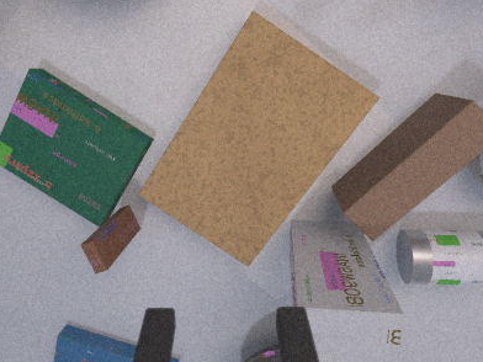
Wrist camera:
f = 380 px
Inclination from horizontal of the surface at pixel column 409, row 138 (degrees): 90
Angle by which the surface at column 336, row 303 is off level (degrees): 89
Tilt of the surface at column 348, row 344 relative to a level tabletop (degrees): 0
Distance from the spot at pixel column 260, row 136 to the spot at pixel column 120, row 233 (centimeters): 15.3
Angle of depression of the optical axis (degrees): 71
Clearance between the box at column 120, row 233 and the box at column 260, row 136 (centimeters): 2.7
